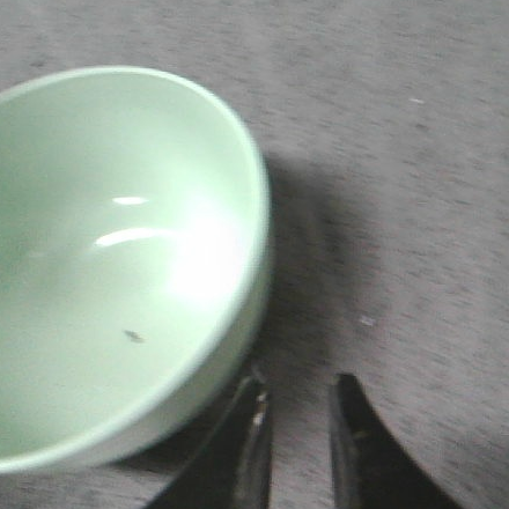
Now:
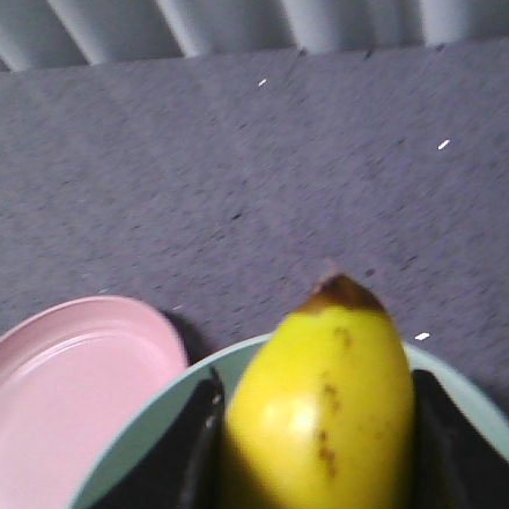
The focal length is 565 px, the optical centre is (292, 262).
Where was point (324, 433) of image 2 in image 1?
moved
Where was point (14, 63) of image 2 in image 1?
out of view
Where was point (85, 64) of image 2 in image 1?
out of view
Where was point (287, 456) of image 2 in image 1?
moved
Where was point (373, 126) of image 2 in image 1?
out of view
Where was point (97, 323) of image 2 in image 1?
out of view
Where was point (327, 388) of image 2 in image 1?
moved
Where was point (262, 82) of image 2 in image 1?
out of view
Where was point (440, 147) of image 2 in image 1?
out of view
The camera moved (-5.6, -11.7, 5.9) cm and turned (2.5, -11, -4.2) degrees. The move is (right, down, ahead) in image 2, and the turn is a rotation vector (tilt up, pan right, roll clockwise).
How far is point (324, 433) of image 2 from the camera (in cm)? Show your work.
Match in image 1: it moved, so can't triangulate
Depth ~ 8.1 cm
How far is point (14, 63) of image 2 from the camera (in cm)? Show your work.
Match in image 1: out of view, so can't triangulate
Depth ~ 73.4 cm
